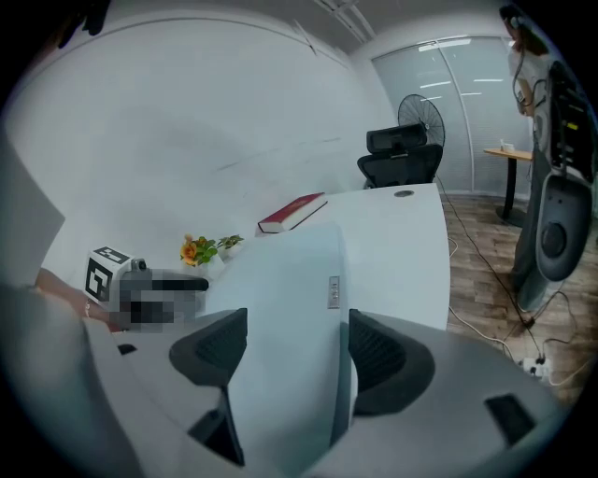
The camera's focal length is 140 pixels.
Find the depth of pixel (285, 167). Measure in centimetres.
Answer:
65.5 cm
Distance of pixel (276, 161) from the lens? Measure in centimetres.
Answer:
61.7 cm
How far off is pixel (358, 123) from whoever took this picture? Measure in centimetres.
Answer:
119.3 cm
